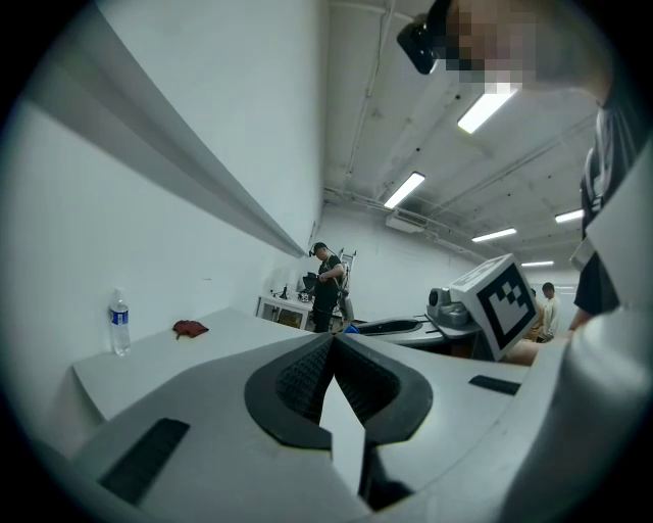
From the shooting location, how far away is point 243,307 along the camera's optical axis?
3.973 ft

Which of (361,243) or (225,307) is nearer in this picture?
(225,307)

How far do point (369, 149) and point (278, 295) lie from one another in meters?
2.546

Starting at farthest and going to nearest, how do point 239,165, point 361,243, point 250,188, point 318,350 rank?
1. point 361,243
2. point 250,188
3. point 239,165
4. point 318,350

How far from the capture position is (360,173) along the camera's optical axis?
275.3 cm

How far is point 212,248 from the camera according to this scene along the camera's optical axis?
2.293 feet

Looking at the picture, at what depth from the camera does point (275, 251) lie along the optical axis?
5.702 ft

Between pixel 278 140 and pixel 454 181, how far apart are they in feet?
10.251

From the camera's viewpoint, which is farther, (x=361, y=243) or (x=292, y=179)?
(x=361, y=243)

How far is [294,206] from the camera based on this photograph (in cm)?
148.4

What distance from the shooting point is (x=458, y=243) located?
3.833m

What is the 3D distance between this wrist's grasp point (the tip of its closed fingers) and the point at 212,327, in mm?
865

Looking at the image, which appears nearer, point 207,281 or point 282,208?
point 207,281

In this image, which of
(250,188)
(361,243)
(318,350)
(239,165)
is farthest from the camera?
(361,243)

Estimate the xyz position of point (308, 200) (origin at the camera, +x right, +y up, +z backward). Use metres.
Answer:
(-0.272, 0.831, -2.055)

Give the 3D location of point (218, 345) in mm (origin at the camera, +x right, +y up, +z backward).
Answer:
(-477, -373, -540)

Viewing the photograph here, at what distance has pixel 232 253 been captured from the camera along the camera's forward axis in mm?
893

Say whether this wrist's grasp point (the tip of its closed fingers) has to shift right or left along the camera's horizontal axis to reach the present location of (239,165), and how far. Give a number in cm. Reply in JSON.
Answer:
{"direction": "left", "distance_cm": 36.2}

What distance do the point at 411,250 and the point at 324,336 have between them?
4625mm

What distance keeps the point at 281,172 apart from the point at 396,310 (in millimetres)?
4157

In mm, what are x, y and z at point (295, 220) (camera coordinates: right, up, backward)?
(-362, 445, -1651)

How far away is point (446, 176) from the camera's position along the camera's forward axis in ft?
7.155

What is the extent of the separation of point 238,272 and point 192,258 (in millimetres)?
466

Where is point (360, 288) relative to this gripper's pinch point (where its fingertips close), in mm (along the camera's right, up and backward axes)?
(833, -677, -3804)

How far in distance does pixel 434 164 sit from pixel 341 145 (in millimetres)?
1597

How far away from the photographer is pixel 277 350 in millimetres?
79

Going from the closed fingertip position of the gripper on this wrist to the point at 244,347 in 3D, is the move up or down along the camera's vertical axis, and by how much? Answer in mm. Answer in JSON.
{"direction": "down", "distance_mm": 350}
